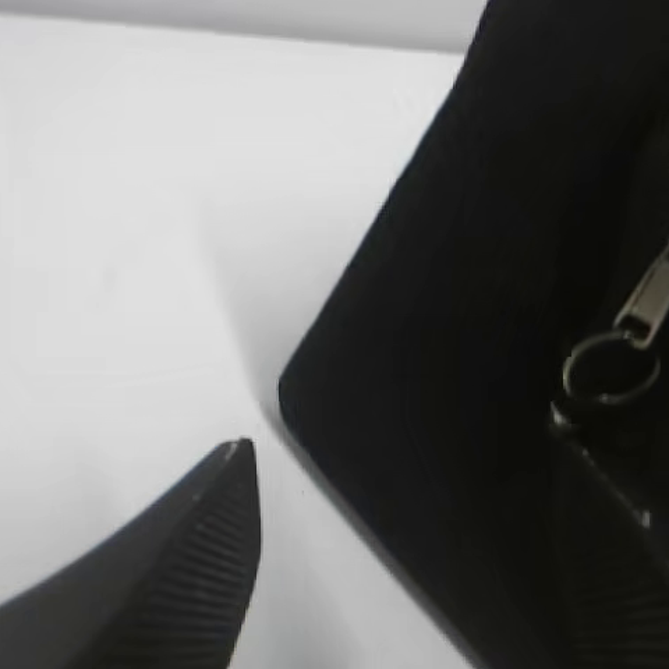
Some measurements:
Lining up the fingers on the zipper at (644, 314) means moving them 6.1cm to the right and 1.2cm up.
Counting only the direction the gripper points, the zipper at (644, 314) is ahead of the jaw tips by 6.5cm.
